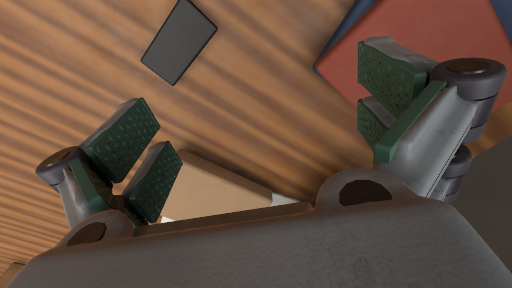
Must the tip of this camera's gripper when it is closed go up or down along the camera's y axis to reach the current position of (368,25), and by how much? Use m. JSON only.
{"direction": "up", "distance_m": 0.123}

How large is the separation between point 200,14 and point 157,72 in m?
0.112

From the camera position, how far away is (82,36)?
1.082 ft

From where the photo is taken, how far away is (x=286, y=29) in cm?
31.9

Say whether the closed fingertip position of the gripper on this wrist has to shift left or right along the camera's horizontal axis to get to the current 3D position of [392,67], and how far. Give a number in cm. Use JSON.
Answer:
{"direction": "right", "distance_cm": 4.9}

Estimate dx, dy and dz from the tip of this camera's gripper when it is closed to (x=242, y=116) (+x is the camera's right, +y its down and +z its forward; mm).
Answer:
(-23, -32, 277)

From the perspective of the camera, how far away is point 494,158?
871 millimetres

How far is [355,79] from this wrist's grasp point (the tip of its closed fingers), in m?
0.234

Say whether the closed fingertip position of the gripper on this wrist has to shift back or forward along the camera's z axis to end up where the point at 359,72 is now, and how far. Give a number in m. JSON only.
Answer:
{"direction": "back", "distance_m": 0.018}

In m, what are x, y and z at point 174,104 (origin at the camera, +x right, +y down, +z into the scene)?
(-0.142, -0.069, 0.393)

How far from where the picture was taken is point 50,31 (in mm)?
327

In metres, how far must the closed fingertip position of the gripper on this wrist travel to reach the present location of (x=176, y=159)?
0.059

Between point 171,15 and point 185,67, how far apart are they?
0.070m

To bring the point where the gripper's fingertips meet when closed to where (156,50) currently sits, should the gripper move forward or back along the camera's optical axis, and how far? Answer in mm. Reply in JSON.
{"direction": "forward", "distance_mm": 204}

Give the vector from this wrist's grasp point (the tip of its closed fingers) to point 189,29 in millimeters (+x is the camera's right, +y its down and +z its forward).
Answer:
(-92, -143, 186)

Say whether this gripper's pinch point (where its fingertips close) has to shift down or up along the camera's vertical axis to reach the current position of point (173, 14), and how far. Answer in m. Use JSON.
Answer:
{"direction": "up", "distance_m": 0.158}

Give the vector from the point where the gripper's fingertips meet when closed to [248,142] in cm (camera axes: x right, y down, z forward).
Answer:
(-1.4, 1.4, 31.1)

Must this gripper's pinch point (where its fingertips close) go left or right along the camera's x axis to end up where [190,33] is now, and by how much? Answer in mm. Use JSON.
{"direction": "left", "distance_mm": 92}

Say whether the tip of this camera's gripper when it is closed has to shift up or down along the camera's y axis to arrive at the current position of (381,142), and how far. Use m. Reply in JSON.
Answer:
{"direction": "down", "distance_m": 0.017}

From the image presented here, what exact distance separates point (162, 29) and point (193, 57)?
5.3cm
